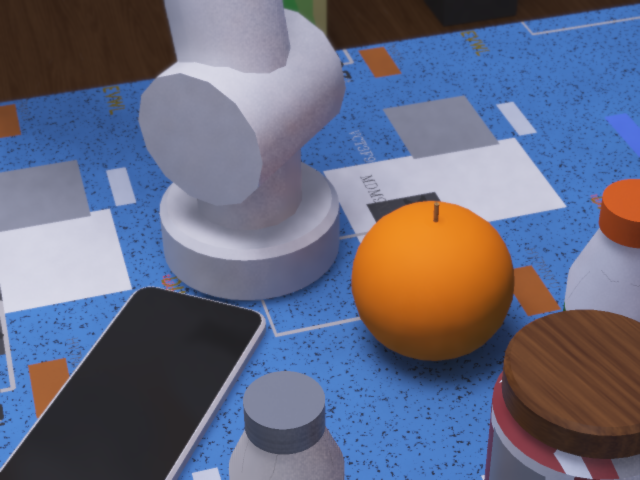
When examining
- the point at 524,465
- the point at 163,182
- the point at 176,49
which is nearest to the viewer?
the point at 524,465

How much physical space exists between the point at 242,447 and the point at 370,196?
0.308 meters

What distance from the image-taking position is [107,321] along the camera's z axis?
26.70 inches

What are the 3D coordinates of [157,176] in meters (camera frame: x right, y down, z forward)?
(-0.099, -0.039, 0.783)

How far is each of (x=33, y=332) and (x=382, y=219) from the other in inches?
7.57

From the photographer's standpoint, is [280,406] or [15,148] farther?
[15,148]

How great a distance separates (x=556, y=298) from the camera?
27.13 inches

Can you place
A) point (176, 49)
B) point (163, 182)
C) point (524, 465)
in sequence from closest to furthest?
point (524, 465) < point (176, 49) < point (163, 182)

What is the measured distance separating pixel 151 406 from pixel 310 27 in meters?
0.210

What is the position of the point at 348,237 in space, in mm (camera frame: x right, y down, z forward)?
(16, -1, 733)

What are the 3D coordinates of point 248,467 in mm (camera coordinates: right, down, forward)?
(-26, 84, 476)

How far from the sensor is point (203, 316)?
0.668 metres

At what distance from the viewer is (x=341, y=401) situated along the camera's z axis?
63.0 cm

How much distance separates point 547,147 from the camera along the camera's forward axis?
0.804 metres

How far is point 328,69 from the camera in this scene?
0.663m

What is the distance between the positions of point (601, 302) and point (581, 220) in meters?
0.220

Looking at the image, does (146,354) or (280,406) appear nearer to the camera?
(280,406)

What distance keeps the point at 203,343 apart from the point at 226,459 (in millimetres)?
73

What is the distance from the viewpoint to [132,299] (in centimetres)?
67.9

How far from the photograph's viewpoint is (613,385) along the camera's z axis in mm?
436

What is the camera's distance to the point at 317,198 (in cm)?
70.4

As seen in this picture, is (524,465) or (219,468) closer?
(524,465)

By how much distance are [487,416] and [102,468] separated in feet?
0.602
